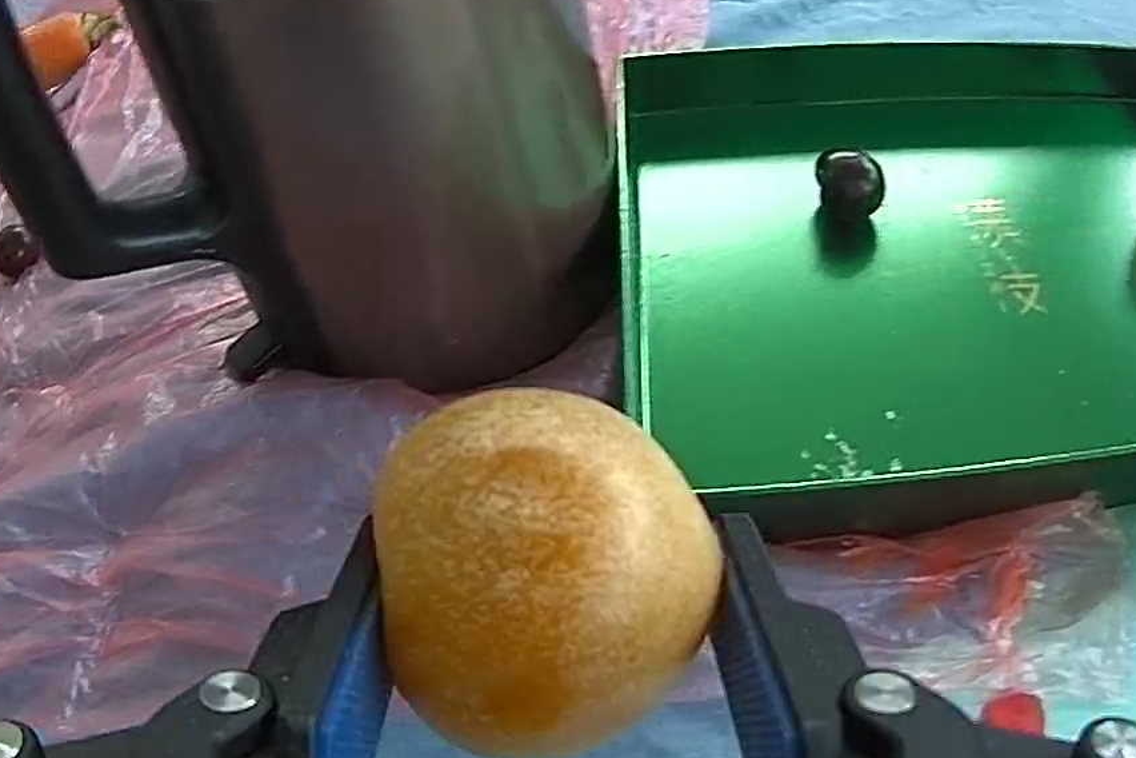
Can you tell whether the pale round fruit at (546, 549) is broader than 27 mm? yep
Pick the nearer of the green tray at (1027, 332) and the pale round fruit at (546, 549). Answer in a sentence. Comparing the green tray at (1027, 332) with the pale round fruit at (546, 549), the nearer to the camera is the pale round fruit.
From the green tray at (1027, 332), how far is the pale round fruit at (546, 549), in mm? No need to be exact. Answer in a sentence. In the real scene, the green tray at (1027, 332) and the pale round fruit at (546, 549) are separated by 236 mm, point to point.
